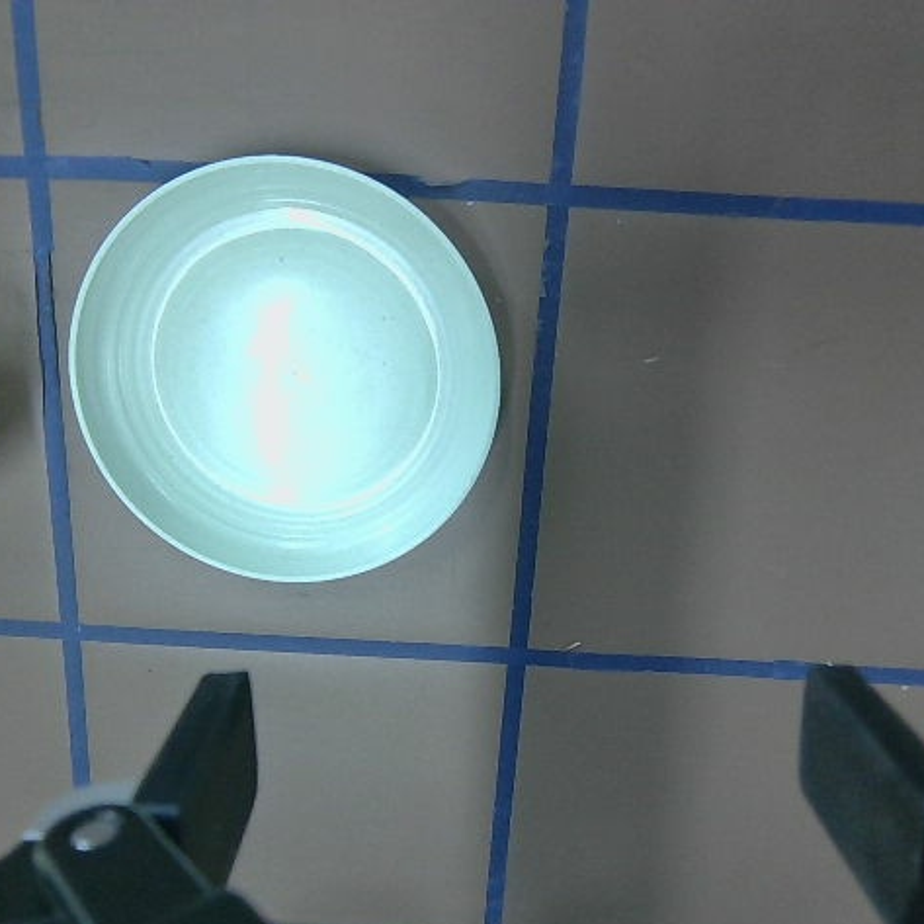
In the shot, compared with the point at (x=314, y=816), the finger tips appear higher.
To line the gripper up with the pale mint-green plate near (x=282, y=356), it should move 102 mm to the left and 33 mm up.
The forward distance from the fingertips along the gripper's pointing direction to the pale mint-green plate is 280 mm.
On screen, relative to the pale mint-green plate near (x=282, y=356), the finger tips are lower.
